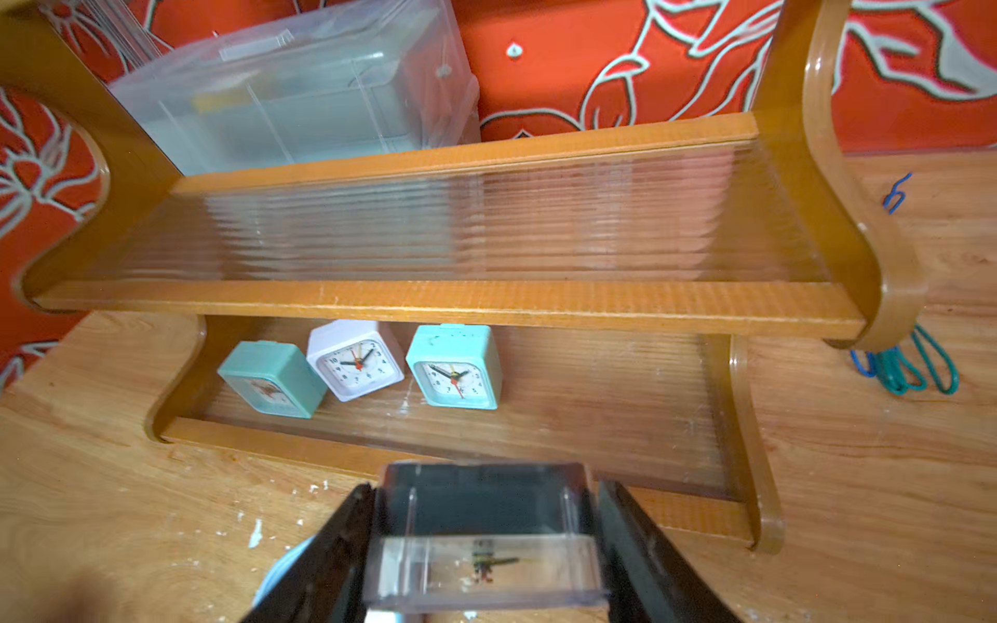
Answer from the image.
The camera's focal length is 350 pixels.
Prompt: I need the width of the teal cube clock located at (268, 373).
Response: 3.2 inches

